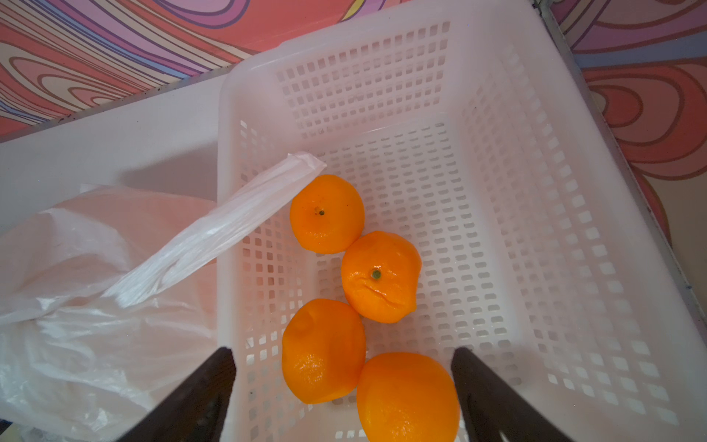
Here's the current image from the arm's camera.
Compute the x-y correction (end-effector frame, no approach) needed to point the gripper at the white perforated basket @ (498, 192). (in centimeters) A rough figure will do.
right 15 cm, up 0 cm
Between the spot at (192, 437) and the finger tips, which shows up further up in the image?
the finger tips
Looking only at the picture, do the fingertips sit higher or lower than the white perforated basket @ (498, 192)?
lower
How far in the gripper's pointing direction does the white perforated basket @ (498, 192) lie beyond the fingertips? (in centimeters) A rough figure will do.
16 cm
